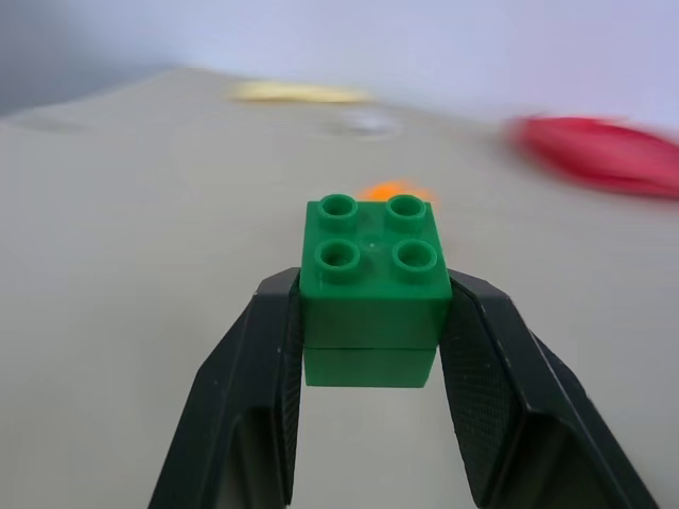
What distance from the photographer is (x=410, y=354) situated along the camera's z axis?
9.6 cm

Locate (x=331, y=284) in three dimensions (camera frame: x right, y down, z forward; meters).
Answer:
(-0.002, 0.006, 0.085)

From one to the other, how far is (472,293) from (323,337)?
3.4cm

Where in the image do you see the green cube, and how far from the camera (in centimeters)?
[371, 292], 8.4 centimeters

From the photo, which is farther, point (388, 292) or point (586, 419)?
point (388, 292)

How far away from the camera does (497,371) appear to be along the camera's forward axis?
6.3cm

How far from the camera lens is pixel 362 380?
10.4 centimetres

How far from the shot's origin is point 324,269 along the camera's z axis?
0.08 m

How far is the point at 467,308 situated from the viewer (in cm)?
7.7

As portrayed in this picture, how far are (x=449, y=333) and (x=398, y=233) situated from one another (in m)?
0.03

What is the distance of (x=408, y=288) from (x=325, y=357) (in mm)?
28

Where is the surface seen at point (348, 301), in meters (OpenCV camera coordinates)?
(0.002, 0.009, 0.084)

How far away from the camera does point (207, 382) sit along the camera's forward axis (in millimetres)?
62

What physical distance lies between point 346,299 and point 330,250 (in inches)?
0.45

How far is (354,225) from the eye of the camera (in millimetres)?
97

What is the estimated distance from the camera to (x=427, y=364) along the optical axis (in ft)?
0.32

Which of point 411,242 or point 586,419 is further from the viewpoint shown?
point 411,242
